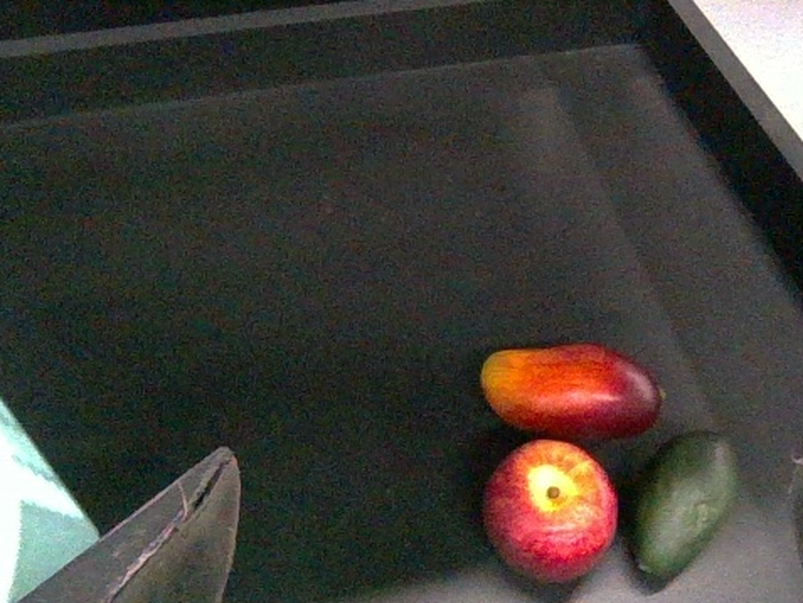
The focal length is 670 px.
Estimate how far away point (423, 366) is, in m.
0.51
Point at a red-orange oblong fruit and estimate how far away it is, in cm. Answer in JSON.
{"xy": [571, 389], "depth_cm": 45.3}
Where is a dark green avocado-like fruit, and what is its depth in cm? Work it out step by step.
Position in the image: (679, 502)
Endpoints: (634, 563), (725, 439)
Apparent span = sqrt((725 - 634)**2 + (563 - 439)**2) = 154 px
Real span ~ 9.8 cm
Distance from the camera = focal length * real span / apparent span = 670 * 9.8 / 154 = 42.6 cm
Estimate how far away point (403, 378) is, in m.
0.50
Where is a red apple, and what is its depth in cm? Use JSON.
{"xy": [551, 509], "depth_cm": 38.7}
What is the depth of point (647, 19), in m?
0.74
